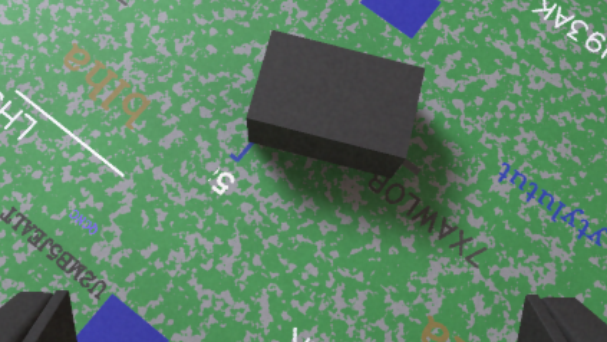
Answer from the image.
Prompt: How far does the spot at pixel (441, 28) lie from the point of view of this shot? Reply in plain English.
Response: Somewhere near 30.5 cm.

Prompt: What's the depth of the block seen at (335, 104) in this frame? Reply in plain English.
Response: The block seen at (335, 104) sits about 25.7 cm away.

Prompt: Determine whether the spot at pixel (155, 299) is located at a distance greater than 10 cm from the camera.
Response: yep

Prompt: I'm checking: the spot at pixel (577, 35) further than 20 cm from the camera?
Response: yep

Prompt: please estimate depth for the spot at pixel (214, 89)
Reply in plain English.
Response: That's 28.9 cm.

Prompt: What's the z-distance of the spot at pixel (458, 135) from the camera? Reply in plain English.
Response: About 29.0 cm.

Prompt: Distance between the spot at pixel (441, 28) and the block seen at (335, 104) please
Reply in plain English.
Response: That's roughly 8.6 cm.

